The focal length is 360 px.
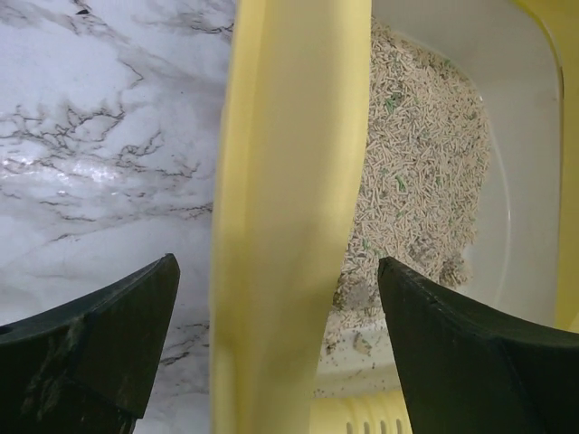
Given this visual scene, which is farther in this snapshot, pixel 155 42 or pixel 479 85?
pixel 479 85

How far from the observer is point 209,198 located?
24.4cm

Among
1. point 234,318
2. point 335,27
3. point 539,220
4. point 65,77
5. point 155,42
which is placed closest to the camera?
point 335,27

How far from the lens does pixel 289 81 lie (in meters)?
0.14

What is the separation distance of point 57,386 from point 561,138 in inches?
13.90

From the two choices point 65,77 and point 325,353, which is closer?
point 65,77

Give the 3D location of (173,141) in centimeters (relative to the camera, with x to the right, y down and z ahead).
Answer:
(-7.9, -5.3, 23.5)

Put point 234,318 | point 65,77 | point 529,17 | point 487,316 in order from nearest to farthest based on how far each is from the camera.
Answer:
1. point 487,316
2. point 234,318
3. point 65,77
4. point 529,17

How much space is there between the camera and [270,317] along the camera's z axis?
14.7 centimetres

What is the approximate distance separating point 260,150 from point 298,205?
0.133 feet

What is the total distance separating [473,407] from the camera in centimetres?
7.3

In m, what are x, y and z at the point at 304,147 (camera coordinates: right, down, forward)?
(0.005, -0.028, 0.134)

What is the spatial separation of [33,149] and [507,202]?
37.2 centimetres

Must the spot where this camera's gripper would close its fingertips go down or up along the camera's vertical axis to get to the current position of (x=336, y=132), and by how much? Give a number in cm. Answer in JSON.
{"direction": "up", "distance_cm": 4.9}

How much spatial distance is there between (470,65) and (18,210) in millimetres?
367

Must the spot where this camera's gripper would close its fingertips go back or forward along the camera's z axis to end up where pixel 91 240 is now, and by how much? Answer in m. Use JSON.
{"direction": "forward", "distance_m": 0.065}

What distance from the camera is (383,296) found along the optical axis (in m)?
0.14

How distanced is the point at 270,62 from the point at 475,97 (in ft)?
0.82

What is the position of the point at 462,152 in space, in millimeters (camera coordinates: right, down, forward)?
(153, -62, 316)

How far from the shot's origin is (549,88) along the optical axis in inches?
11.15

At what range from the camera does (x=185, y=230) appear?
0.779 feet

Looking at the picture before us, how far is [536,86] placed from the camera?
11.42 inches

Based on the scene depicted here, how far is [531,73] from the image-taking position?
290 millimetres

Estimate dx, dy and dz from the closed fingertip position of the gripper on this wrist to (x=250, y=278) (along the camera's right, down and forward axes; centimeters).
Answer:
(-1.3, 0.7, 1.2)

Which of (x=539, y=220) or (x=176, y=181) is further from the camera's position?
(x=539, y=220)

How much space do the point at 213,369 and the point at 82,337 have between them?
0.09 meters

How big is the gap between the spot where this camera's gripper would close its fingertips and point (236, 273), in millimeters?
26
